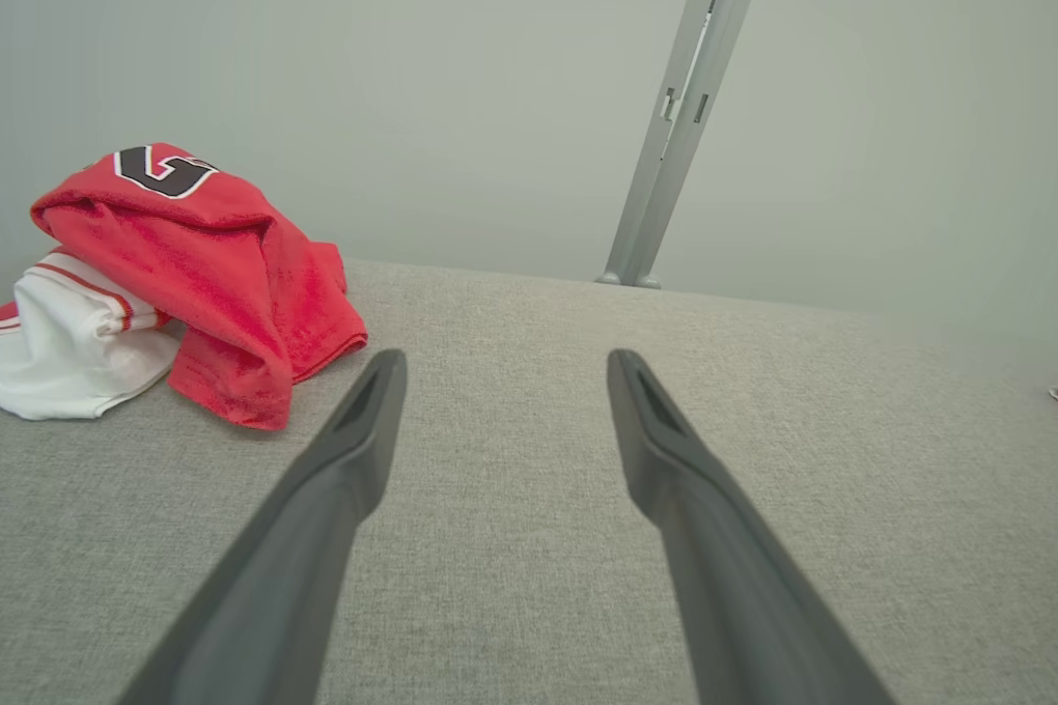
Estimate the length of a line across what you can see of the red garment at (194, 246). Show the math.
True span: about 16.5 cm
Edge pixels: (116, 153), (305, 378)
Span in pixels = sqrt((305 - 116)^2 + (378 - 153)^2) = 294 px
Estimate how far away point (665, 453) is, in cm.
7.9
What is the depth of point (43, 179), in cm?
62.4
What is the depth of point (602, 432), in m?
0.27
